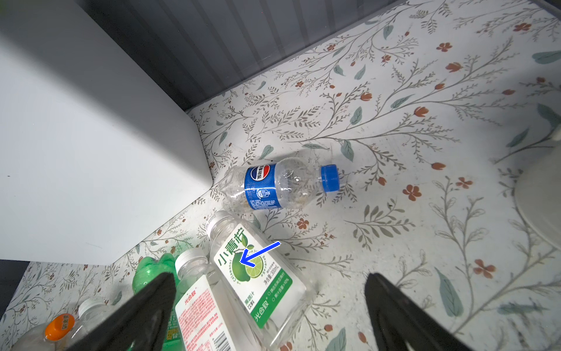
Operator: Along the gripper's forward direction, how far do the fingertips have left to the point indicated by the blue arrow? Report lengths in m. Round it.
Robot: 0.10 m
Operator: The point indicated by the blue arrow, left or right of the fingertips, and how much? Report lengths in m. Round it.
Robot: 0.03 m to the left
